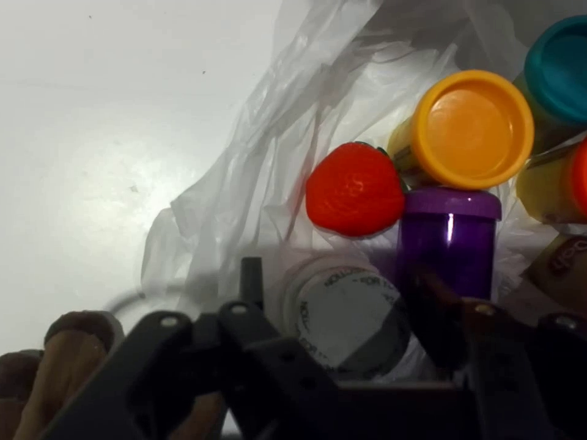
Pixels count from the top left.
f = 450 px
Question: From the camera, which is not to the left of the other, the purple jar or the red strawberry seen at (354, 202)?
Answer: The purple jar

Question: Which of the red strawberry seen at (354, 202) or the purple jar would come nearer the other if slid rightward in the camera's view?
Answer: The red strawberry

